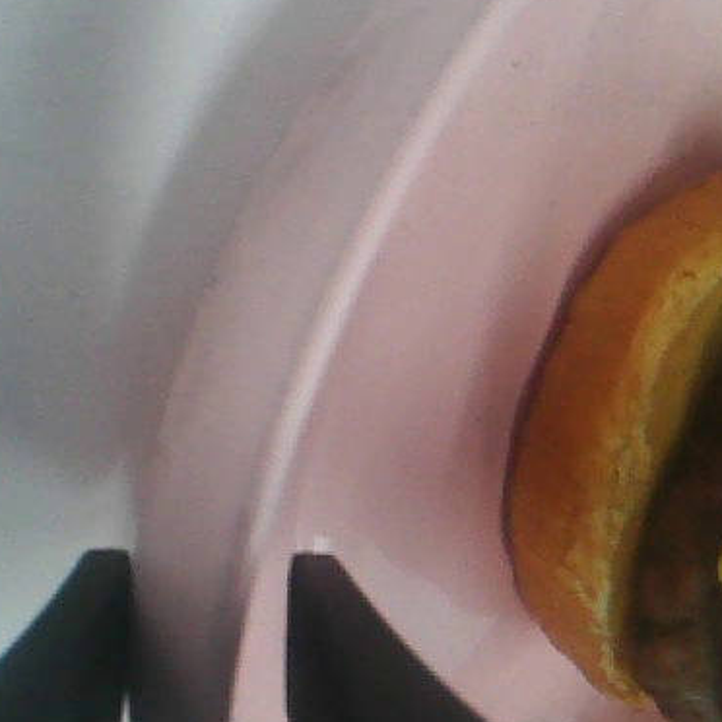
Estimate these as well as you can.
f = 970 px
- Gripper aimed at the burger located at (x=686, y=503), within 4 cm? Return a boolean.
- False
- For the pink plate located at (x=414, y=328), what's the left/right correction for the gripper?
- Right: 3.0 cm.
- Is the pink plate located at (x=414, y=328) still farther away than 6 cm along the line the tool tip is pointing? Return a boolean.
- False
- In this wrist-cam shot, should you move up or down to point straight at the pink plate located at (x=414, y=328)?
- Up.
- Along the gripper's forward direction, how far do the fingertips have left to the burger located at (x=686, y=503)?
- 2.6 cm.
